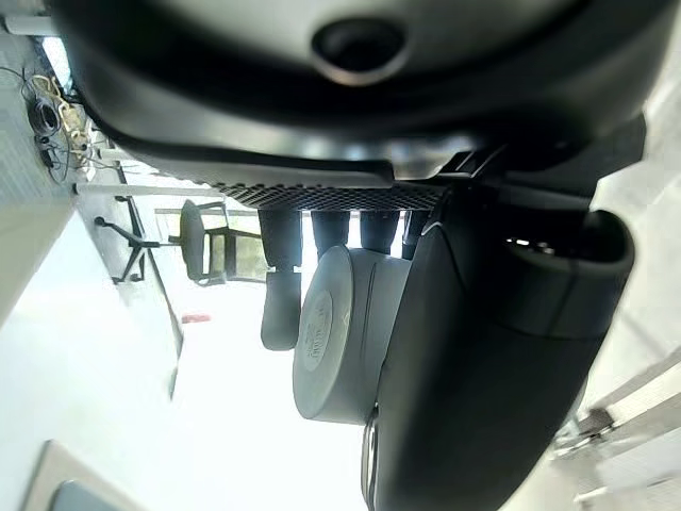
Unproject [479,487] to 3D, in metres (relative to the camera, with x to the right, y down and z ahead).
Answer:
(0.027, 0.048, 0.071)

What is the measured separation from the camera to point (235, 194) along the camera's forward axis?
0.090m

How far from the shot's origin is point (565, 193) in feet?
0.185

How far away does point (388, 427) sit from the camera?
7.8 centimetres

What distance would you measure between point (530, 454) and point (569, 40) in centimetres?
7.2

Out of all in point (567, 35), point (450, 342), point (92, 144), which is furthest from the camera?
point (92, 144)

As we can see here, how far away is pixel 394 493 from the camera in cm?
8.0

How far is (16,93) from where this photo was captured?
112.4 centimetres

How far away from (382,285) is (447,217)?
0.046 metres

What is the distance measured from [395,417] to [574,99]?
69 mm

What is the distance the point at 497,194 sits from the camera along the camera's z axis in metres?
0.057

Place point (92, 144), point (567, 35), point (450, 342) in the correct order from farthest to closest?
point (92, 144) → point (450, 342) → point (567, 35)

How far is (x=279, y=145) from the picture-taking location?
0.180 ft

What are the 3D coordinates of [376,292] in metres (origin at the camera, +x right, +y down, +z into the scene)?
(0.007, 0.008, 0.105)

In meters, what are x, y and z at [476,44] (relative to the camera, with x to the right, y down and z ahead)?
(0.016, -0.029, 0.041)

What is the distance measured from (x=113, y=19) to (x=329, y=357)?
94 mm

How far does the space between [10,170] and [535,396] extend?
166.8 centimetres

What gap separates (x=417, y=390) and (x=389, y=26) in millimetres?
62

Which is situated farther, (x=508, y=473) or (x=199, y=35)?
(x=508, y=473)

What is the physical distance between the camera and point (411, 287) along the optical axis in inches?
2.94

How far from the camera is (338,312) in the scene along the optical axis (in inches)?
4.32
